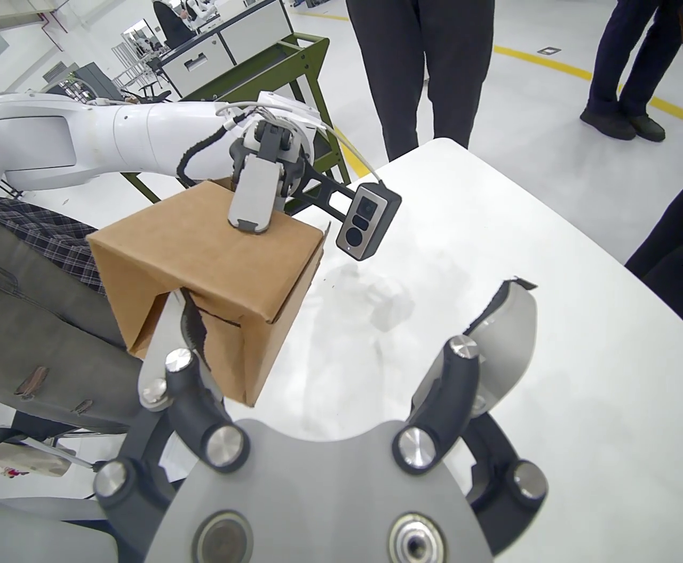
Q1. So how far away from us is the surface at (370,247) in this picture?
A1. 23.7 centimetres

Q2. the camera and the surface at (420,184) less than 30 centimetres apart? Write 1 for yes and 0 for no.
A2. 0

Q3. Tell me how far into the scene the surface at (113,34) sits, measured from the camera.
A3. 347.2 centimetres

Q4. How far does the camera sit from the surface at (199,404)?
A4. 6.6 centimetres

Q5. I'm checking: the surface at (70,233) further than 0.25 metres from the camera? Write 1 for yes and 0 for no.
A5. 1

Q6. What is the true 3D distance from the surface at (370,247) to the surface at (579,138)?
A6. 161.8 centimetres

